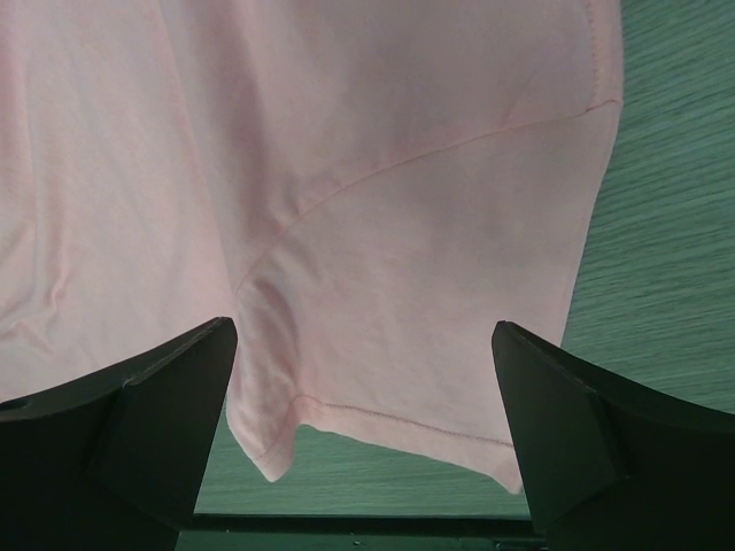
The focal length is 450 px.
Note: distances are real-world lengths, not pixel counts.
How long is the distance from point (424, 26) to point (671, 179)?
0.095 m

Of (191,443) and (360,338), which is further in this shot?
(360,338)

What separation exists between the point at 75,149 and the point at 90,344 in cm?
14.0

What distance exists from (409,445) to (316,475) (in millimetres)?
79

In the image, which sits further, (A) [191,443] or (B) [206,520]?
(B) [206,520]

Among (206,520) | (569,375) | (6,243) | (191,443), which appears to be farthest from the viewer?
(206,520)

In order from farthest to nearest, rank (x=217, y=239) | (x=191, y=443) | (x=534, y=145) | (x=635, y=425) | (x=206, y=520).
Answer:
(x=206, y=520) → (x=217, y=239) → (x=534, y=145) → (x=191, y=443) → (x=635, y=425)

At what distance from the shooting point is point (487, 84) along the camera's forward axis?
0.149m

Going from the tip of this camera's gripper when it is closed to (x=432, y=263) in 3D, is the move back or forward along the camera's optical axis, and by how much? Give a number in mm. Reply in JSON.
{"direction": "forward", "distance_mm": 38}

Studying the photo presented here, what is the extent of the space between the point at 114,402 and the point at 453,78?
137 mm

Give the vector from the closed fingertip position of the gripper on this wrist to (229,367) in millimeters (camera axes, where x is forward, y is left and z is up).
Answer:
(-5, 42, -12)

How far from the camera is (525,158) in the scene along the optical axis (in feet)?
0.509

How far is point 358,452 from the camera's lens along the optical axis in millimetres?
263

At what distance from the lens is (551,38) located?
138 mm

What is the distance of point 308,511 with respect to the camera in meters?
0.311

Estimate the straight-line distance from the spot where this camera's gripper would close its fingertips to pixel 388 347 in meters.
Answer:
0.070

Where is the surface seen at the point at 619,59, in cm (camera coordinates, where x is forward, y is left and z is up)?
(13.4, -7.5, 6.5)

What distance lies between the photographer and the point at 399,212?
0.182 metres

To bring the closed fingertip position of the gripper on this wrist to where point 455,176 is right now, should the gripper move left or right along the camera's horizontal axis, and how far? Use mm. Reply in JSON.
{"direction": "right", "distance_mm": 35}

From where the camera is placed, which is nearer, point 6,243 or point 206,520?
point 6,243

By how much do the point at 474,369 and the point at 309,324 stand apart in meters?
0.083

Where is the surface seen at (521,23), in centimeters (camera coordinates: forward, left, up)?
(13.8, -4.7, 7.8)

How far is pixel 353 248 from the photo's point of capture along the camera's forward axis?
0.197 metres

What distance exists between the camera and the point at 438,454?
24.0 centimetres

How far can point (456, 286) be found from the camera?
0.621 ft

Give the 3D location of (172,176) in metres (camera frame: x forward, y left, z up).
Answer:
(0.209, 0.092, 0.046)

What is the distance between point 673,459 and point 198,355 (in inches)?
4.06
